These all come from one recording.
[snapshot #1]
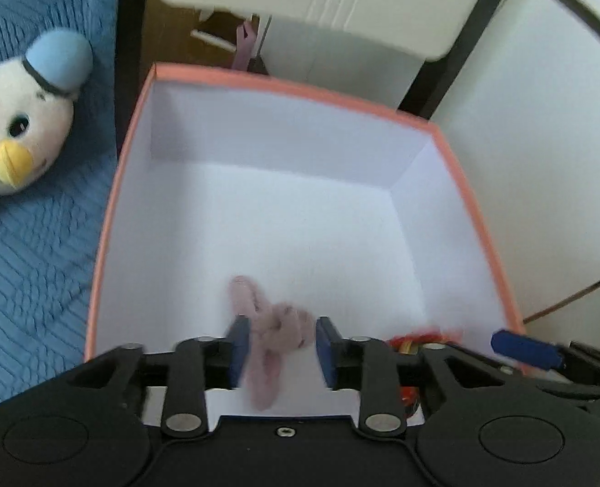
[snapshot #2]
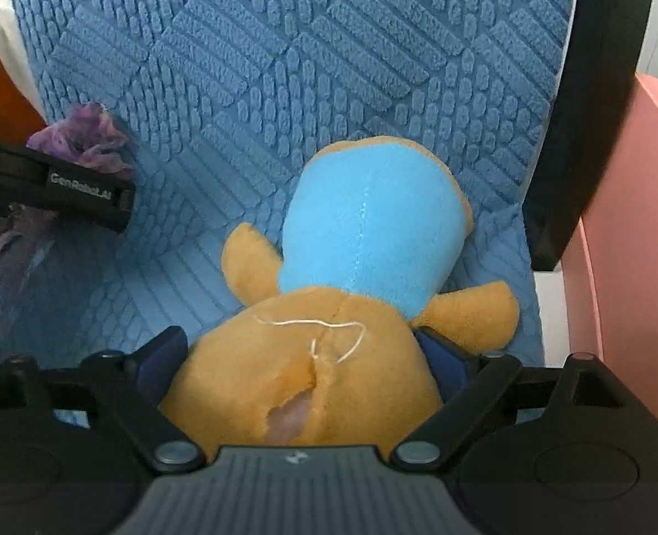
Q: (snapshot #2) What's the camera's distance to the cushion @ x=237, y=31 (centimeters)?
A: 18.3
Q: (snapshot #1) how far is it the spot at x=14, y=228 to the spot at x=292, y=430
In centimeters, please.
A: 34.1
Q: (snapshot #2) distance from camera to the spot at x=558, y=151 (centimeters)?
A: 17.4
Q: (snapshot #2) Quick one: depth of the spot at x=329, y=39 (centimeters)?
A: 17.9
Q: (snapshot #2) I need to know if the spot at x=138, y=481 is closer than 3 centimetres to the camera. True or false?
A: False.
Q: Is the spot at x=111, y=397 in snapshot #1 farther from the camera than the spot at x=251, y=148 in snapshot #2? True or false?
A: False.
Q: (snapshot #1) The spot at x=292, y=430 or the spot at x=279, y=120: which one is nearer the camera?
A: spot at x=292, y=430
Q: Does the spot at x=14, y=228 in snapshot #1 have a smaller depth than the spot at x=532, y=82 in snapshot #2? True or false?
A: False.
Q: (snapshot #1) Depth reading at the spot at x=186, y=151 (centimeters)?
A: 33.8
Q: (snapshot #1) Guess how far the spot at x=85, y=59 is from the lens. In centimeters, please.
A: 22.6
